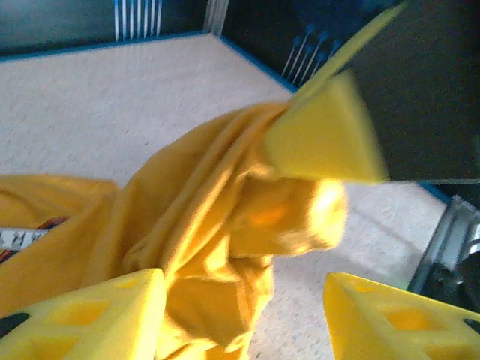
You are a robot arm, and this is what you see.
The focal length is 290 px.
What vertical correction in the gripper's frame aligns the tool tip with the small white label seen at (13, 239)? down: 9.3 centimetres
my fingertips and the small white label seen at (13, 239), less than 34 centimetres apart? yep
